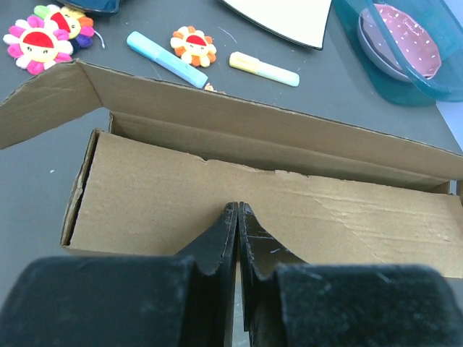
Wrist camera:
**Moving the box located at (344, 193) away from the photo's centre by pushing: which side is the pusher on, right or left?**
Left.

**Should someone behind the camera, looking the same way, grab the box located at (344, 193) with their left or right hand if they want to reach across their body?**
Left.

